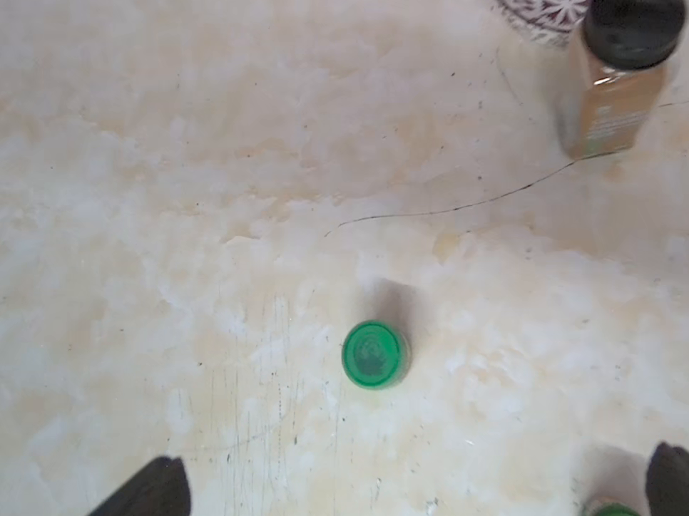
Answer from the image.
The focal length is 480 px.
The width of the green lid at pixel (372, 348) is 3.3 centimetres.
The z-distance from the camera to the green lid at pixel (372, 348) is 25.5 centimetres.
